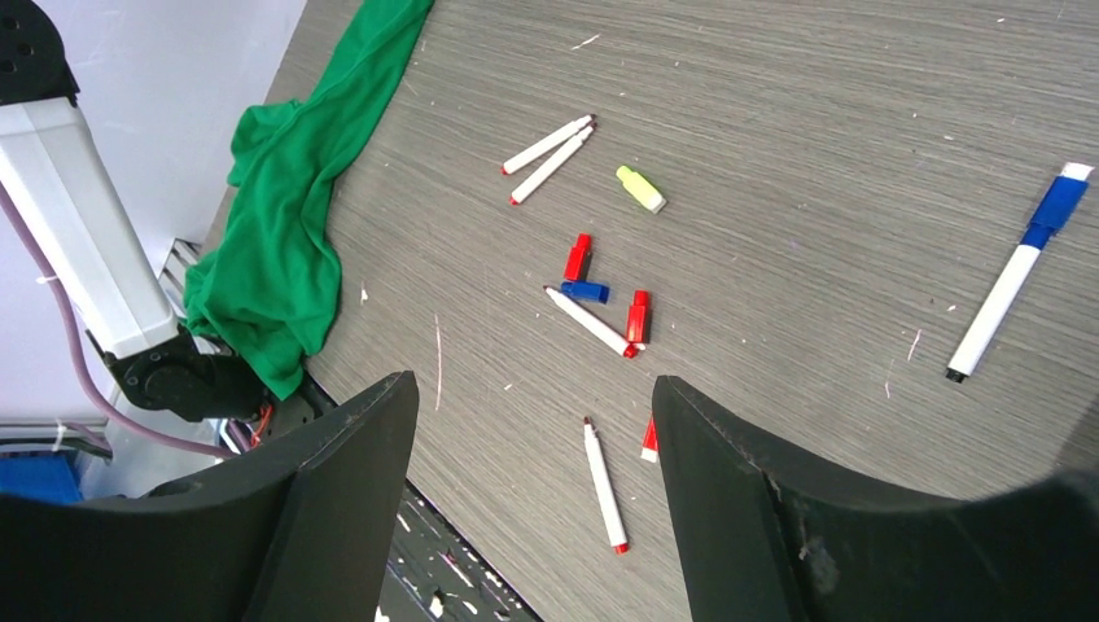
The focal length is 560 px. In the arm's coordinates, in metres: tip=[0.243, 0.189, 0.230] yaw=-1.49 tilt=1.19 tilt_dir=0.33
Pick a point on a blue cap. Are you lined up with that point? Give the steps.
Blue cap: at (582, 290)
Spot straight below the gripper: (733, 425)
Offset right in the image ~ -0.089 m
Offset up in the image ~ 0.092 m
Image right, in the arm's axes = (cos(yaw), sin(yaw)) = (cos(-1.49), sin(-1.49)) = (0.081, -0.997)
Image up, in the arm's axes = (-sin(yaw), cos(yaw)) = (0.997, 0.081)
Move = offset right * image right + offset up * image up = -0.089 * (0.081, -0.997) + 0.092 * (0.997, 0.081) = (0.085, 0.096) m
New position = tip + move = (0.243, 0.189) + (0.085, 0.096) = (0.328, 0.285) m
Distance to move = sqrt(0.085**2 + 0.096**2) = 0.128 m
Lined up (within 0.02 m)? 0.128 >= 0.02, so no
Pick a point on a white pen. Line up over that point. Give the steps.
White pen: at (570, 128)
Spot straight below the gripper: (733, 425)
Offset right in the image ~ -0.095 m
Offset up in the image ~ 0.218 m
Image right, in the arm's axes = (cos(yaw), sin(yaw)) = (cos(-1.49), sin(-1.49)) = (0.081, -0.997)
Image up, in the arm's axes = (-sin(yaw), cos(yaw)) = (0.997, 0.081)
Move = offset right * image right + offset up * image up = -0.095 * (0.081, -0.997) + 0.218 * (0.997, 0.081) = (0.210, 0.112) m
New position = tip + move = (0.243, 0.189) + (0.210, 0.112) = (0.453, 0.301) m
Distance to move = sqrt(0.210**2 + 0.112**2) = 0.238 m
Lined up already (within 0.02 m)? 0.238 >= 0.02, so no
